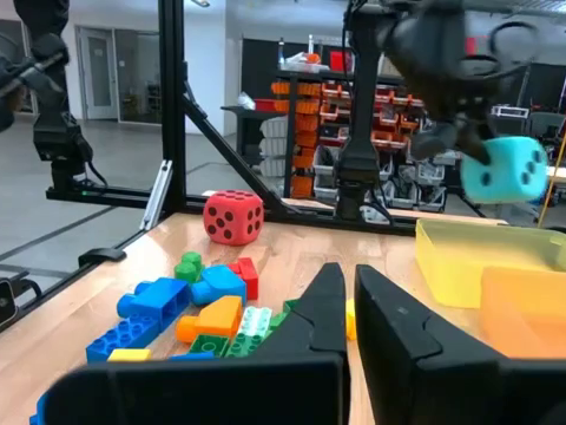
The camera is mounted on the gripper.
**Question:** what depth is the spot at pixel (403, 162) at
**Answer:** Estimated at 232.0 centimeters.

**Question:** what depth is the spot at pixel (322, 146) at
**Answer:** Estimated at 257.7 centimeters.

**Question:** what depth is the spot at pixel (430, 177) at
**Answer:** Estimated at 221.4 centimeters.

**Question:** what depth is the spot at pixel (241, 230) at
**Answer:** Estimated at 64.5 centimeters.

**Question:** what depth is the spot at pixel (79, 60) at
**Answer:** Estimated at 498.1 centimeters.

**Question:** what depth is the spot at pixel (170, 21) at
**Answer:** Estimated at 70.1 centimeters.

